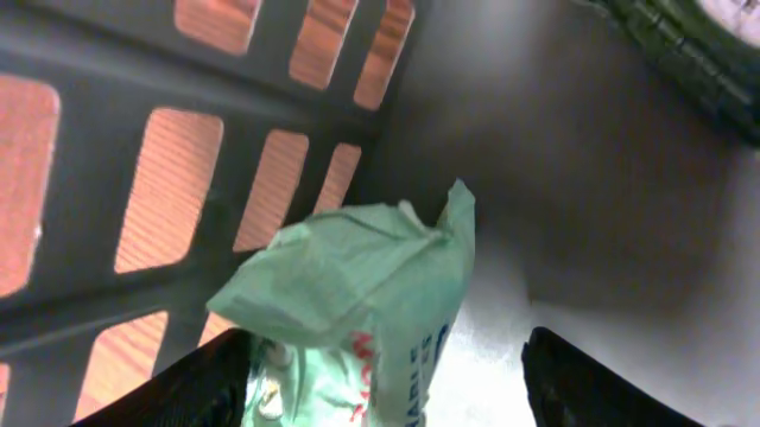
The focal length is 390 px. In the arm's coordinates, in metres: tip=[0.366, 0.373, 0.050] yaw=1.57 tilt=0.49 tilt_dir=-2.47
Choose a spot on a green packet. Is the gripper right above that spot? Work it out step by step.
Green packet: pixel (358, 285)
Spot straight below the gripper: (379, 350)
Gap right in the picture ≈ 0.002 m
Gap up in the picture ≈ 0.020 m
Picture right, in the arm's axes = (cos(yaw), sin(yaw)) = (cos(1.57), sin(1.57)) = (0.001, 1.000)
Picture up, in the arm's axes = (-sin(yaw), cos(yaw)) = (-1.000, 0.001)
Move = gap right * picture right + gap up * picture up = 0.002 * (0.001, 1.000) + 0.020 * (-1.000, 0.001) = (-0.020, 0.002) m
Goal = tip + move = (0.366, 0.373) + (-0.020, 0.002) = (0.346, 0.375) m
Length of the move = sqrt((-0.020)^2 + 0.002^2) = 0.02010 m
Lined up (within 0.02 m)? 0.02010 >= 0.02, so no
